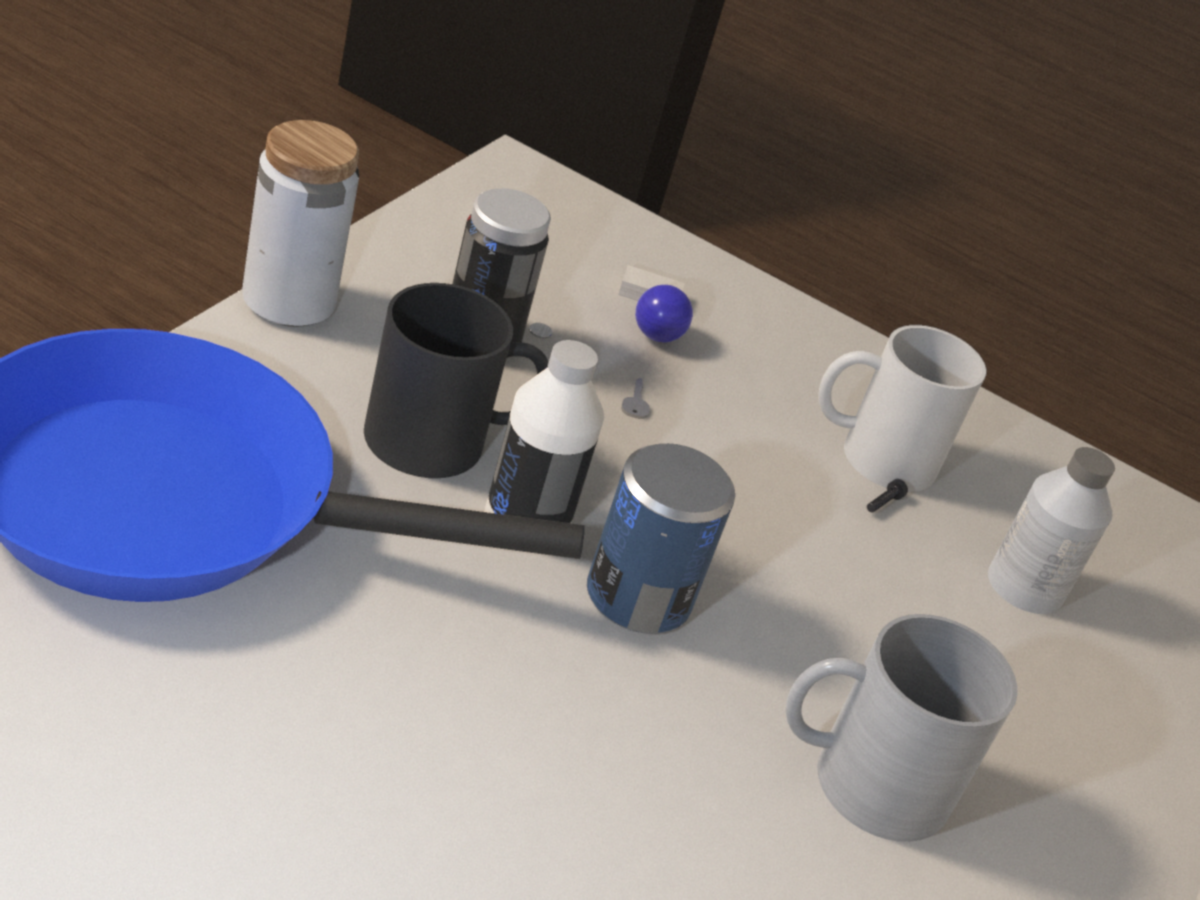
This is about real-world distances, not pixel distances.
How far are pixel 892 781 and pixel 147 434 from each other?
1.778 ft

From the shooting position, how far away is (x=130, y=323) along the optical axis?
2.241m

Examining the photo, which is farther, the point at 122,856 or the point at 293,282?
the point at 293,282

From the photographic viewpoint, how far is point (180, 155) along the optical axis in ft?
8.425

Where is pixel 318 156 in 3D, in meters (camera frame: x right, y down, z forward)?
(-0.200, -0.208, 1.225)

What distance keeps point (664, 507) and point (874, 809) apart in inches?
8.79

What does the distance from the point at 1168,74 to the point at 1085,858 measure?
9.852ft

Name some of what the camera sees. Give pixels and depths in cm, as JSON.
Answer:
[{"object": "pan", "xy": [185, 470], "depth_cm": 115.1}, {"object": "bottle", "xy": [549, 439], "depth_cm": 111.8}]

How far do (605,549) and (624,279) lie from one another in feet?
1.230

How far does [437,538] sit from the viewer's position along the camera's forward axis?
43.33 inches

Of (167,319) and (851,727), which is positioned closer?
(851,727)

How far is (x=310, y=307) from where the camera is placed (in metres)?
1.290

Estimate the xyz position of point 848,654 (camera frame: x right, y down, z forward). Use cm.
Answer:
(16.9, 13.9, 117.6)

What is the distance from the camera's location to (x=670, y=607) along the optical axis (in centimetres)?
112.6

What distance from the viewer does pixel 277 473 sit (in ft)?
3.835

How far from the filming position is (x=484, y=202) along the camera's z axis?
1273 millimetres

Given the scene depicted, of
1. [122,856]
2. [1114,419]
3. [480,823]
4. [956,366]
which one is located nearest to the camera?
[122,856]

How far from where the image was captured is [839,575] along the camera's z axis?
123.7 centimetres
